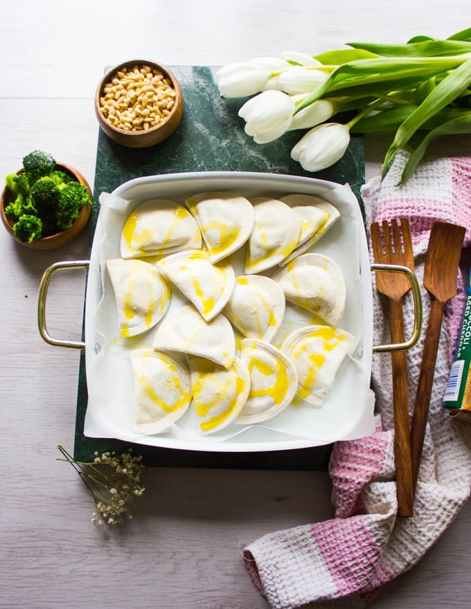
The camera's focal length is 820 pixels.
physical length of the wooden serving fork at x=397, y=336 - 301 millimetres.
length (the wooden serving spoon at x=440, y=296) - 272 millimetres.
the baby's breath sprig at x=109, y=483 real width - 63 millimetres.
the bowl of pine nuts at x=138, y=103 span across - 91 millimetres.
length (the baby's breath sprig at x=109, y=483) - 107 millimetres.
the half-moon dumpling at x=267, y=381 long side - 77 millimetres.
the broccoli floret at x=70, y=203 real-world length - 49 millimetres.
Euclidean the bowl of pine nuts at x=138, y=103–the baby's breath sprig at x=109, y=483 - 397 millimetres.
